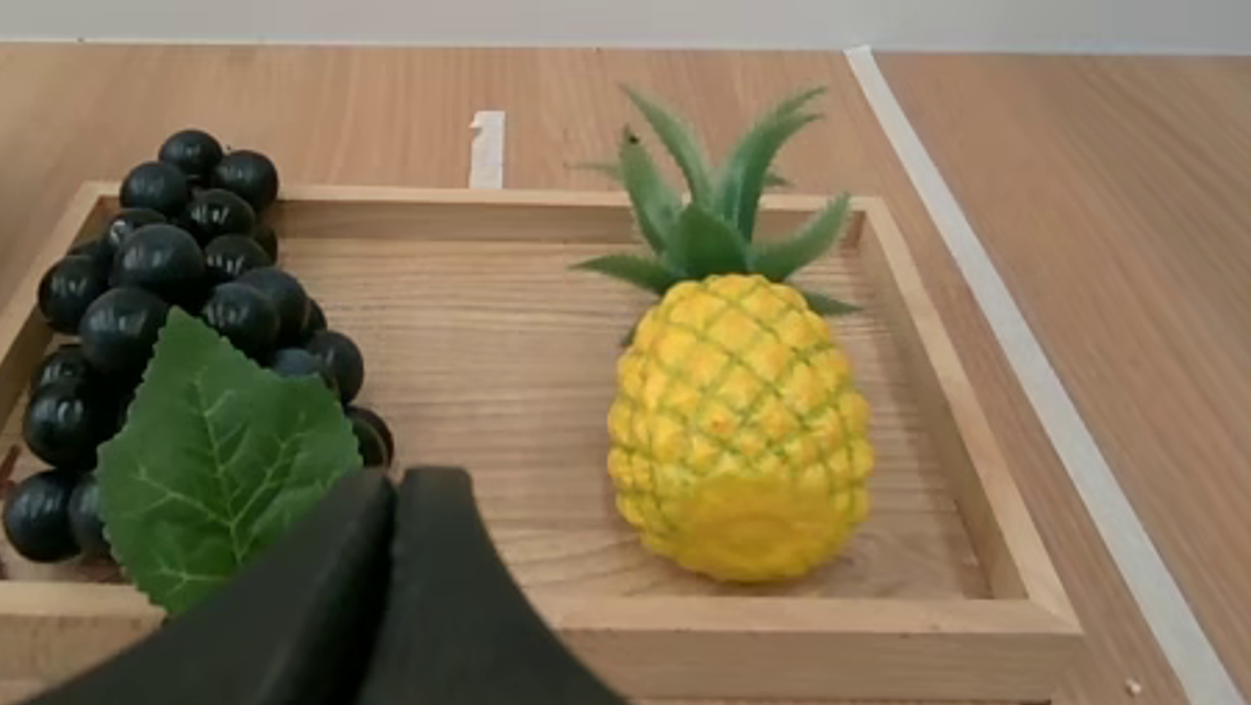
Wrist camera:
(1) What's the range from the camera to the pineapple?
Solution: 216 millimetres
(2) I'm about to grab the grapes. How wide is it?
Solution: 20 millimetres
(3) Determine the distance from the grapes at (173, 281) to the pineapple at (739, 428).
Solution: 132 millimetres
